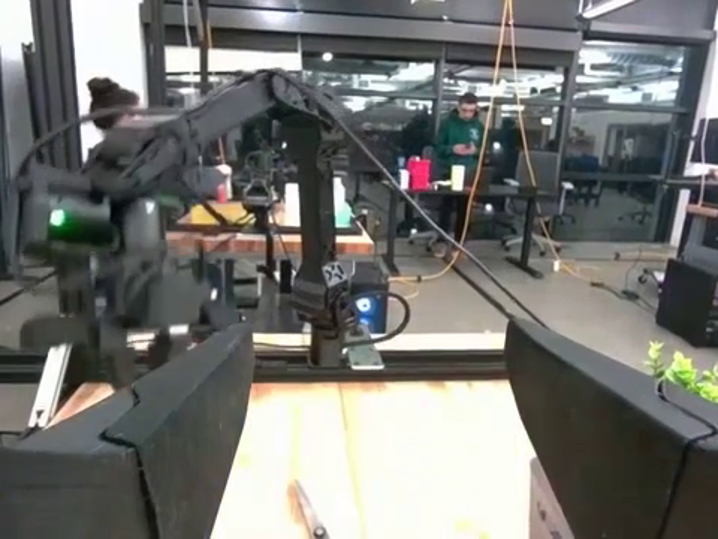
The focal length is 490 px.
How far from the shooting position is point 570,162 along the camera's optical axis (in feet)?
15.559

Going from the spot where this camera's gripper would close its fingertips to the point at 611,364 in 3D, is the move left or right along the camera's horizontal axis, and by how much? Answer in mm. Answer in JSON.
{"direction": "right", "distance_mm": 35}

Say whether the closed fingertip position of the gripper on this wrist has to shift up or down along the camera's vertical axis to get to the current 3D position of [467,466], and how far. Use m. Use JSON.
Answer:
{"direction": "down", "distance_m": 0.209}

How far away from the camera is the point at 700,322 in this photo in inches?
118.35

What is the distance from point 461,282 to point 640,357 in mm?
1560

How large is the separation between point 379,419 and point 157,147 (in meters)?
0.431

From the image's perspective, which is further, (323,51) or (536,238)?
(536,238)

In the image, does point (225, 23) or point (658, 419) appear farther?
point (225, 23)

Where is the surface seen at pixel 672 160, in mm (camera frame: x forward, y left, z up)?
(4842, -3088, 1070)

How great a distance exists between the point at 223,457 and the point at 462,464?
53.6 centimetres

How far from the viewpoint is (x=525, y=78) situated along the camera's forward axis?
446.4 centimetres

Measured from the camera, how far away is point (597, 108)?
4638 mm

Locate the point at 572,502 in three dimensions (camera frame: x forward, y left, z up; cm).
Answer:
(8.3, -3.6, -4.0)

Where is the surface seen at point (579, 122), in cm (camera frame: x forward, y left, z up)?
(464.8, -209.1, 139.9)

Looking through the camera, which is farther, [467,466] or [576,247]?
[576,247]

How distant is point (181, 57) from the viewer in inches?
145.29

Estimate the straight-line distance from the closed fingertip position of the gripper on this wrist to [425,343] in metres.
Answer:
0.778

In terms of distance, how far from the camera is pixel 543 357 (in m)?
0.090

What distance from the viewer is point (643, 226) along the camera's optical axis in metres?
4.997

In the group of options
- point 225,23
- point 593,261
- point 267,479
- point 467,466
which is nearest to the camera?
point 267,479

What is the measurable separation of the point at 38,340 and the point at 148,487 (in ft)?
1.257

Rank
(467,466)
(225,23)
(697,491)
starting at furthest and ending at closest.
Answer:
1. (225,23)
2. (467,466)
3. (697,491)

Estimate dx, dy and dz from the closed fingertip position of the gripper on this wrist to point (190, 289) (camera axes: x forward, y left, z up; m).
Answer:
(0.323, 0.158, 0.000)

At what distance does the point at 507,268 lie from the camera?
4640 mm

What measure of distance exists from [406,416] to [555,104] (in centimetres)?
461.3

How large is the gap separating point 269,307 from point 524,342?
276.2 centimetres

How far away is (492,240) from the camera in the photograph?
15.963 ft
